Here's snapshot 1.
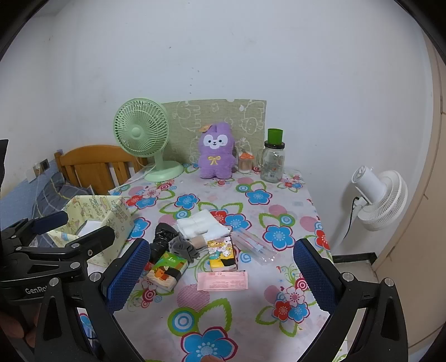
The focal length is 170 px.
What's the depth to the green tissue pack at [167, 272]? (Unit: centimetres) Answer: Around 27.8 centimetres.
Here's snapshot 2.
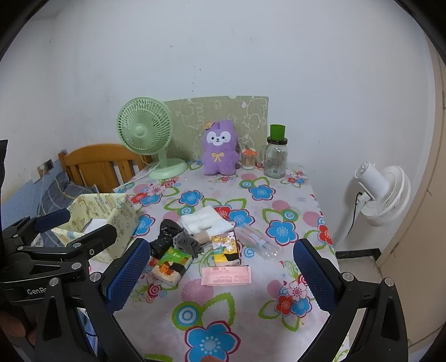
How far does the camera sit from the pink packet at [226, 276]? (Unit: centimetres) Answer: Around 28.7 centimetres.
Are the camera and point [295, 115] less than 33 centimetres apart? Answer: No.
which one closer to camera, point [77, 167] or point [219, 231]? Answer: Point [219, 231].
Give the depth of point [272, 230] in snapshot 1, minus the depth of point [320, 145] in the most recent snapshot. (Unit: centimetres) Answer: -22.9 centimetres.
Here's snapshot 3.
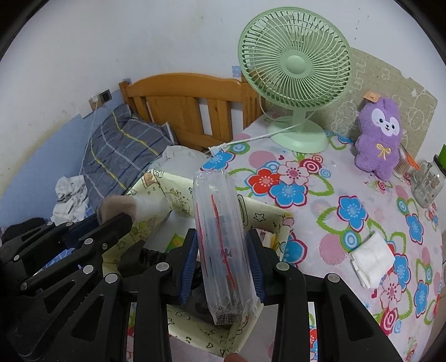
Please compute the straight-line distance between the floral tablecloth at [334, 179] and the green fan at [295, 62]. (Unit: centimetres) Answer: Around 24.7 centimetres.
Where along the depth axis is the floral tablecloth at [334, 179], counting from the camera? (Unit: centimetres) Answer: Around 31.2 centimetres.
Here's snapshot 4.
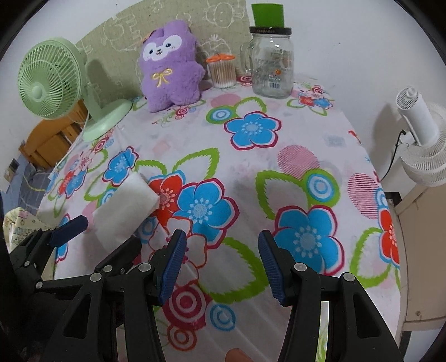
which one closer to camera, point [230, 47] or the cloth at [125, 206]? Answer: The cloth at [125, 206].
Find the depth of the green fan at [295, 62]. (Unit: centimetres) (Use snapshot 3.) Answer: Around 19.7 centimetres.
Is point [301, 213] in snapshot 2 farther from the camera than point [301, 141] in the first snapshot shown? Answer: No.
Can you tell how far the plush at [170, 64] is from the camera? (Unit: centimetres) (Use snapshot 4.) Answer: Around 25.0 centimetres.
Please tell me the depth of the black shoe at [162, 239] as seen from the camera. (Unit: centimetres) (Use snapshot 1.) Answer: Around 34.5 centimetres.
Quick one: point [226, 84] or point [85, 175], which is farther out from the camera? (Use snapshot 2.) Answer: Point [85, 175].
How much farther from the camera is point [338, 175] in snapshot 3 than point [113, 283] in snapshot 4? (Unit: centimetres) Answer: 25.2 centimetres.
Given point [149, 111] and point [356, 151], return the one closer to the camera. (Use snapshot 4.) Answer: Point [356, 151].
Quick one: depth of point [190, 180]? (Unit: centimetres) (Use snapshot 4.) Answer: Around 20.2 centimetres.
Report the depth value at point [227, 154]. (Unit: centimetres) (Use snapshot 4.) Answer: Around 21.5 centimetres.
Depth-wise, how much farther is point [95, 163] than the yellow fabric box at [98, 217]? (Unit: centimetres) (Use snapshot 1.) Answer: Around 43.7 centimetres.
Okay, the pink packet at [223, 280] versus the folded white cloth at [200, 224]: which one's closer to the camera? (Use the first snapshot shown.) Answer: The pink packet.
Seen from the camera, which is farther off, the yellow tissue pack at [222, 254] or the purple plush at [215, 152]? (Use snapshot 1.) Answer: The purple plush.
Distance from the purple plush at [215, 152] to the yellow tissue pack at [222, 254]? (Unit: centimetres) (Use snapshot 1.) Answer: Around 38.5 centimetres.
